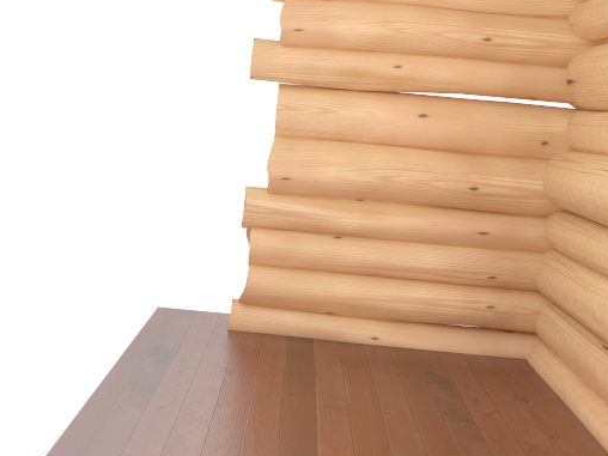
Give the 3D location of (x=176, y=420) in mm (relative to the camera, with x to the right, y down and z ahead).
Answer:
(-709, 1064, 5963)

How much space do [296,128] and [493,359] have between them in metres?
2.33

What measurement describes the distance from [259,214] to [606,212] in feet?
9.28

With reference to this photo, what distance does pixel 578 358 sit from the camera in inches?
281

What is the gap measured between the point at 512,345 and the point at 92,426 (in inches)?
153

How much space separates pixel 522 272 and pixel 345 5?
2484 mm

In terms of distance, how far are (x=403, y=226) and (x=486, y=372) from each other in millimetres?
1270

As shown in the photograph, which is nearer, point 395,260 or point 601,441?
point 601,441

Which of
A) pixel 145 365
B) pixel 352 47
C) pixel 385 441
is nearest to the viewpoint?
pixel 385 441

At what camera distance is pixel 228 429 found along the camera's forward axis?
19.4 feet

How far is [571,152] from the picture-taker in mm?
8062

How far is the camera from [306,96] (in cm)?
828

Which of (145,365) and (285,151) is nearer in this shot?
(145,365)

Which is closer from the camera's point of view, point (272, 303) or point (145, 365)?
point (145, 365)

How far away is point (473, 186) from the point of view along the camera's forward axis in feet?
26.9

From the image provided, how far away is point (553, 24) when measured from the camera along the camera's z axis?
8133 millimetres

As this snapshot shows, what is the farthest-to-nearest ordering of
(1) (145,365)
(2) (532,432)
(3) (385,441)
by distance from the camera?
(1) (145,365), (2) (532,432), (3) (385,441)

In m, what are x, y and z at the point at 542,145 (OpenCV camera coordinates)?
(1.84, -0.64, 8.27)

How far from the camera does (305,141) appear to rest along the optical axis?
8.30 meters

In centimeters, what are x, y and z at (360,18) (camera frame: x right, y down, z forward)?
(44, -161, 810)

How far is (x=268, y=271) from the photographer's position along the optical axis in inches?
330

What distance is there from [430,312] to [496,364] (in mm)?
634

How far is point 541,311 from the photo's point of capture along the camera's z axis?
329 inches
